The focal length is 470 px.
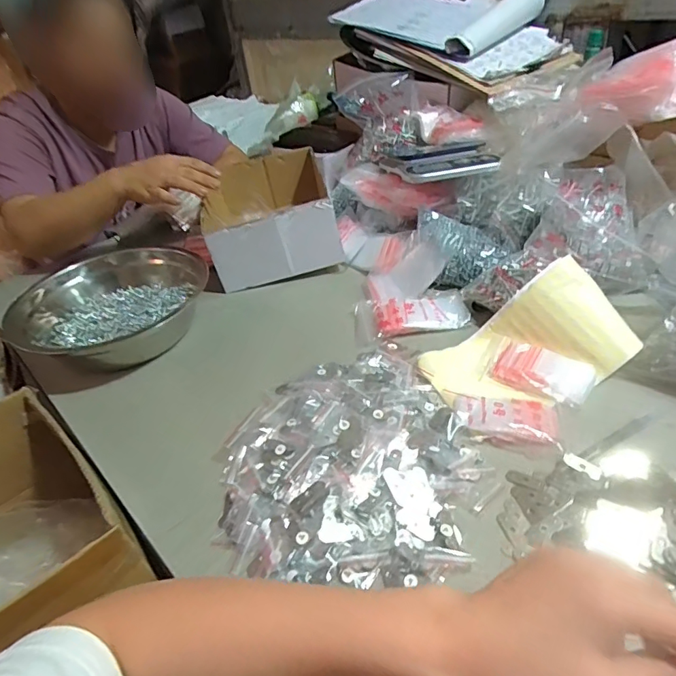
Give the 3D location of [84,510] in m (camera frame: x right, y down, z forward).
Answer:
(-0.314, 0.213, 0.584)

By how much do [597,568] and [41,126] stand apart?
1.053 metres

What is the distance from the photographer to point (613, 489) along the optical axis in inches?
15.35

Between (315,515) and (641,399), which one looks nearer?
(315,515)

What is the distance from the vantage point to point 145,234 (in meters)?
0.892

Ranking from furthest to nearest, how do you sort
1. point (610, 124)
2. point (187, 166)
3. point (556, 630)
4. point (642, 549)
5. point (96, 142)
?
point (96, 142) > point (187, 166) > point (610, 124) > point (642, 549) > point (556, 630)

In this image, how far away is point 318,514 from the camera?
392 millimetres

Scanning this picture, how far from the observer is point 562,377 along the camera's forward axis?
487 mm

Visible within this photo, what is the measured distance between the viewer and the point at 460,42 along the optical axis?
74.2 centimetres

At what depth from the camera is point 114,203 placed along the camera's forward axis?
0.780 metres

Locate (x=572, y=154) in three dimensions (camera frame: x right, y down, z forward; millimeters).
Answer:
(313, -245, 630)

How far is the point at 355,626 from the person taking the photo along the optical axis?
271 millimetres

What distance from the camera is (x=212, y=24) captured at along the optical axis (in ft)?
7.232

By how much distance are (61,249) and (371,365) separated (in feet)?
1.987

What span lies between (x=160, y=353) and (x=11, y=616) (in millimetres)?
323

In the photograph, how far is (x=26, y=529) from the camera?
544 mm

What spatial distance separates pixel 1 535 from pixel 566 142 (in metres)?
0.828

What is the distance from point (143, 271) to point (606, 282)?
59.9cm

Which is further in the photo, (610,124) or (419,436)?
(610,124)

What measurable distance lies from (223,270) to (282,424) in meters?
0.297

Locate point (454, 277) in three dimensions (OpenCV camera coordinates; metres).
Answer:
(0.158, -0.082, 0.640)

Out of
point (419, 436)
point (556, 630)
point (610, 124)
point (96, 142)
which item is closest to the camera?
point (556, 630)

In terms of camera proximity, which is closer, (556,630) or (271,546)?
(556,630)
